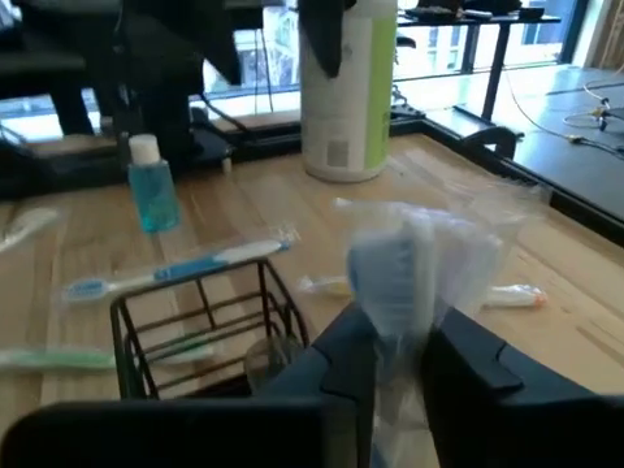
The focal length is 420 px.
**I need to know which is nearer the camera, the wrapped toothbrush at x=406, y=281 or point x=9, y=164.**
The wrapped toothbrush at x=406, y=281

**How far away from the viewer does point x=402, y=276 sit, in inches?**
3.3 in

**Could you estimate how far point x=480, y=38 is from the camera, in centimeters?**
355.5 cm

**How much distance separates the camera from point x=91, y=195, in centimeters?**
49.4 cm

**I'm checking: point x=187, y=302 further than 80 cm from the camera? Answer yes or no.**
No

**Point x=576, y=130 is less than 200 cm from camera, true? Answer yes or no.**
No

